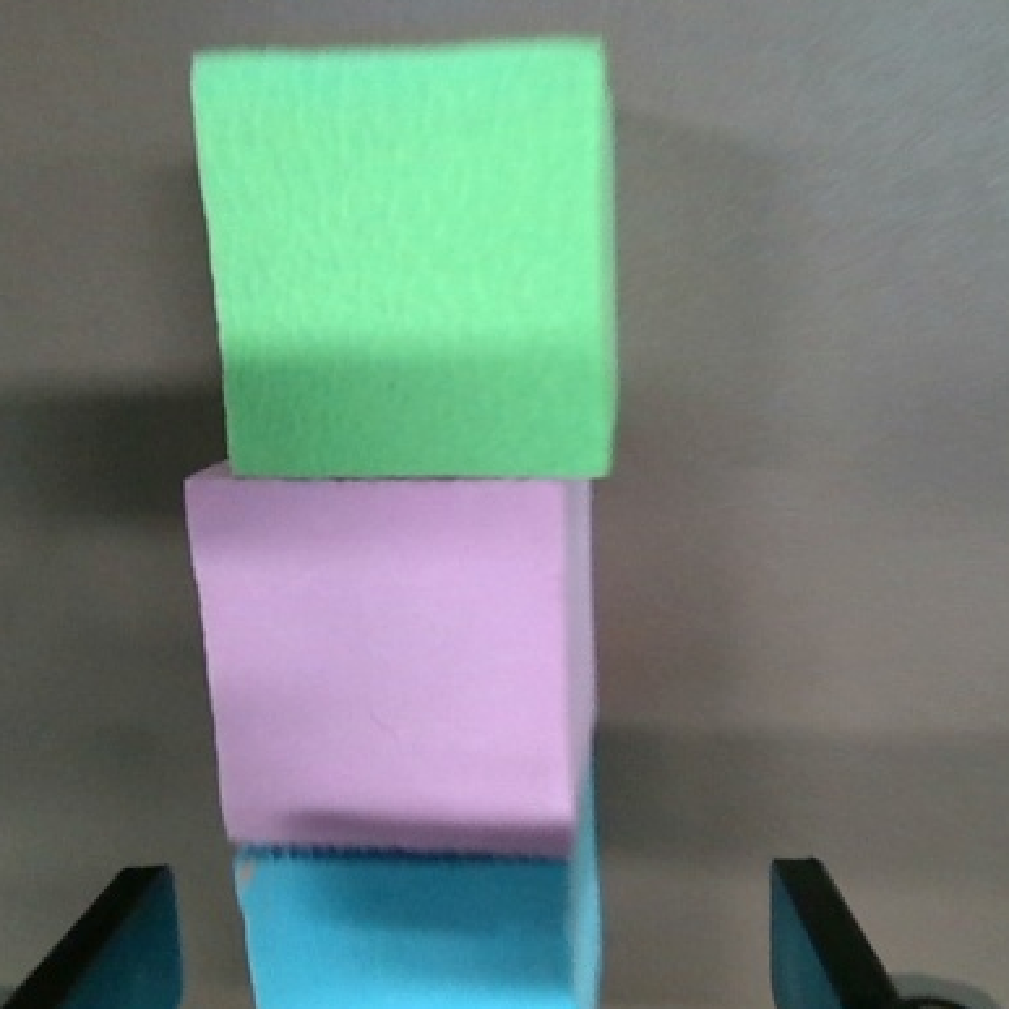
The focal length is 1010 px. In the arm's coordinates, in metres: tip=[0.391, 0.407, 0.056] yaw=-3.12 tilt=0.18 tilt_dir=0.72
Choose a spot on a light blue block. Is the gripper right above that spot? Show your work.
Light blue block: pixel (421, 999)
Going straight down, the gripper lands at: (477, 874)
Gap right in the image ~ -0.006 m
Gap up in the image ~ -0.012 m
Image right, in the arm's axes = (cos(yaw), sin(yaw)) = (cos(-3.12), sin(-3.12)) = (-1.000, -0.022)
Image up, in the arm's axes = (-sin(yaw), cos(yaw)) = (0.022, -1.000)
Move = gap right * image right + gap up * image up = -0.006 * (-1.000, -0.022) + (-0.012) * (0.022, -1.000) = (0.006, 0.012) m
New position = tip + move = (0.391, 0.407) + (0.006, 0.012) = (0.397, 0.419) m
Length of the move = sqrt(0.006**2 + 0.012**2) = 0.013 m
Lined up (within 0.02 m)? 0.013 < 0.02, so yes
